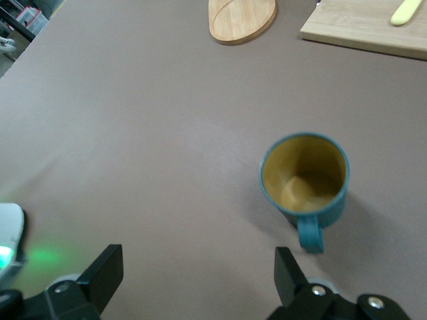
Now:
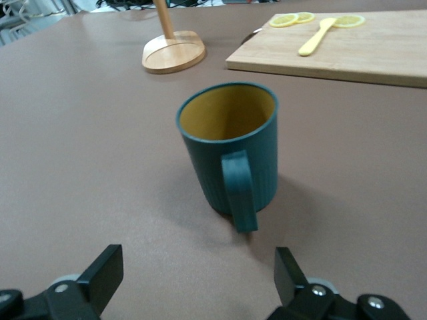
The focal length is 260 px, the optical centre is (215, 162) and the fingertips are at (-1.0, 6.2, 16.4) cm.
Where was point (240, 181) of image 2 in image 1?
[311, 239]
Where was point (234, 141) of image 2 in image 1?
[308, 214]
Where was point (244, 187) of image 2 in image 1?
[313, 242]
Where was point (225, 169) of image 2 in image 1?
[300, 231]
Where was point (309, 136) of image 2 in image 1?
[386, 147]
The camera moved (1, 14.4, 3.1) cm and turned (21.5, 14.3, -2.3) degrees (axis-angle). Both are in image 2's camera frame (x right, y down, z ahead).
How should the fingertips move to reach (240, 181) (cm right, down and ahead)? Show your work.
Match in image 1: (311, 239)
Lens distortion: small
Without the rotation = (311, 239) rotated by (-21.5, -14.3, 2.3) degrees = (248, 359)
Shift in y = 359 - 181 = 178 px
Pixels from centre = 359 - 162 = 197 px
Depth = (focal length * move down - pixels from centre * move ahead) / shift = (260 * 14.4 - 197 * 3.1) / 178 = (3744 - 610.7) / 178 = 3133.3 / 178 = 17.6 cm
Right of the camera = (x - centre x) * depth / focal length = (240 - 215) * 17.6 / 260 = 1.7 cm
Down from the camera = (y - centre y) * depth / focal length = (181 - 162) * 17.6 / 260 = 1.3 cm
From the fingertips = (right, down, depth) - fingertips = (1.7, 1.3, 17.6) - (-1.0, 6.2, 16.4) = (2.7, -4.9, 1.2) cm
Between the fingers? no
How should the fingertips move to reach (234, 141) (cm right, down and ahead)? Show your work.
Match in image 1: (308, 214)
Lens distortion: small
Without the rotation = (308, 214) rotated by (-21.5, -14.3, 2.3) degrees = (243, 326)
Shift in y = 326 - 141 = 185 px
Pixels from centre = 326 - 162 = 164 px
Depth = (focal length * move down - pixels from centre * move ahead) / shift = (260 * 14.4 - 164 * 3.1) / 185 = (3744 - 508.4) / 185 = 3235.6 / 185 = 17.5 cm
Right of the camera = (x - centre x) * depth / focal length = (234 - 215) * 17.5 / 260 = 1.3 cm
Down from the camera = (y - centre y) * depth / focal length = (141 - 162) * 17.5 / 260 = -1.4 cm
From the fingertips = (right, down, depth) - fingertips = (1.3, -1.4, 17.5) - (-1.0, 6.2, 16.4) = (2.3, -7.6, 1.1) cm
Between the fingers? no
